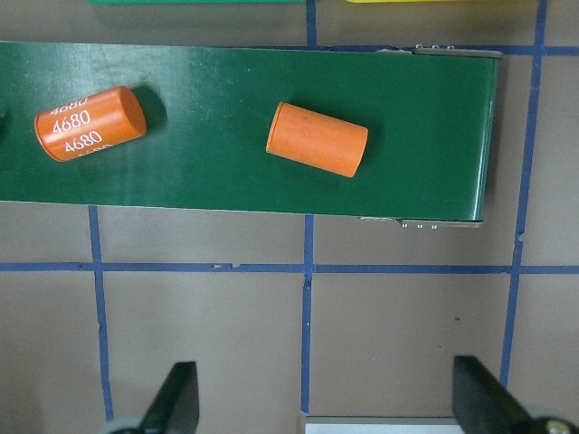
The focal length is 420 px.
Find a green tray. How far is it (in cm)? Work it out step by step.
Location: (210, 99)
Opposite edges: (241, 210), (249, 48)
Size in the image = sqrt((249 - 241)^2 + (210 - 48)^2) = 162 px
Actual size ≈ 14.8 cm
Depth = focal length * actual size / size in the image = 420 * 14.8 / 162 = 38.4 cm
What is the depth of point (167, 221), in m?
0.48
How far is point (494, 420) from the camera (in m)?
0.12
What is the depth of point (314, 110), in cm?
39.1
